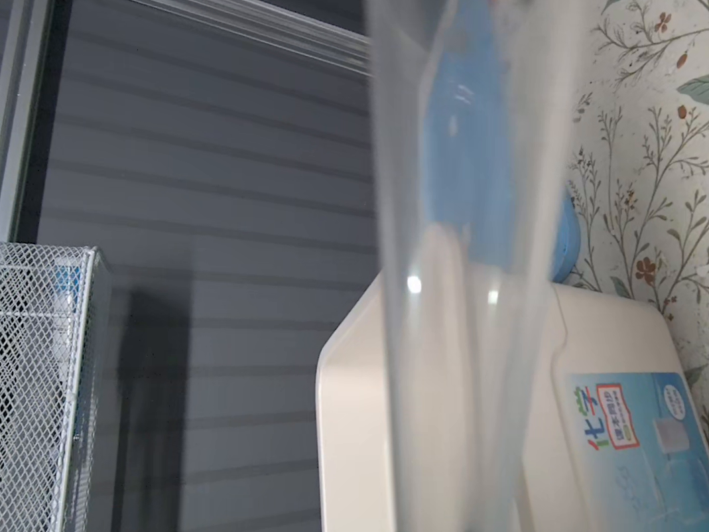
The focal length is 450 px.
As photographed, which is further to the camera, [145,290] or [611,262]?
[145,290]

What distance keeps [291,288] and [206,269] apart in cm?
10.6

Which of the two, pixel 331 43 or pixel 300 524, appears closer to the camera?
pixel 300 524

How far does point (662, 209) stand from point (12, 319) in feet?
1.711

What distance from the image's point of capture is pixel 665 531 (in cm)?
16.9

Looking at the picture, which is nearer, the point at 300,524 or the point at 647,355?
the point at 647,355

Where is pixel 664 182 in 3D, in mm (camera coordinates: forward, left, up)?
(258, -200, 51)

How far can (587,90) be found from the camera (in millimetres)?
330

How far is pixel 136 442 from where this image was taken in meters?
0.538

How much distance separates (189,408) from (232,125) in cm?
36.4

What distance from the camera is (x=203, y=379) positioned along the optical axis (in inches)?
22.72

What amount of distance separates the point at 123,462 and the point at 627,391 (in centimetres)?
52.4

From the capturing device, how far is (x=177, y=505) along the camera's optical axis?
0.529 m

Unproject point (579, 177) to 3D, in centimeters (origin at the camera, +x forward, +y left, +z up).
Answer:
(33.1, -17.8, 6.6)

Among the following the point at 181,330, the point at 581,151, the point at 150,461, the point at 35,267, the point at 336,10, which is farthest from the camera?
the point at 336,10

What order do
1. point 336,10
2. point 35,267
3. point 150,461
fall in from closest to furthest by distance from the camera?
point 35,267
point 150,461
point 336,10

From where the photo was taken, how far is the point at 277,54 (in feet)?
2.464

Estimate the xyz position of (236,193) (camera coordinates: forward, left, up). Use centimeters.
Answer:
(66.2, 15.2, 8.9)

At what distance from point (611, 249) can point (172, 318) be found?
1.638 ft

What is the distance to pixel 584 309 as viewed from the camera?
0.215 meters

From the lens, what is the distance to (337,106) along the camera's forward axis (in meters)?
0.759

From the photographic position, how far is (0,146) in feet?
1.882

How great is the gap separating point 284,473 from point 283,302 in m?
0.205
